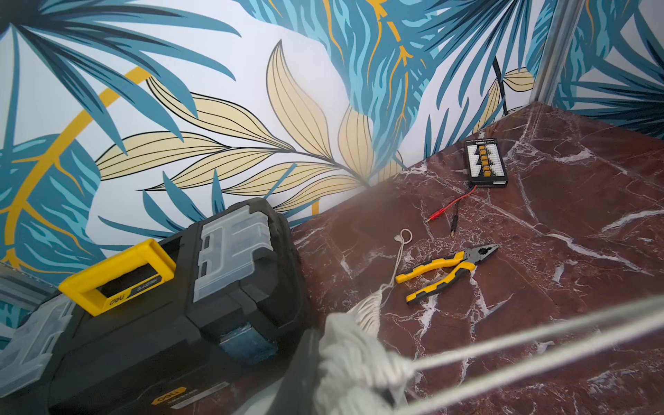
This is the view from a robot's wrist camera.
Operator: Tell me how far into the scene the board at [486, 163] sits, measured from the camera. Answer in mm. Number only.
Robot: 509
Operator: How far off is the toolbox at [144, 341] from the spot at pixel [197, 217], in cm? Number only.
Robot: 25.0
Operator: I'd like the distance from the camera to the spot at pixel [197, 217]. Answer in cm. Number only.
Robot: 47.6
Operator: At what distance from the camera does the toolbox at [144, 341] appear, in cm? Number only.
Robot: 26.7
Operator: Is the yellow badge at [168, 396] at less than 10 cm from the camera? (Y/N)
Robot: N.
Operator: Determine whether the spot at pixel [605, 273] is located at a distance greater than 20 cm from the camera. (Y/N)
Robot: Y.
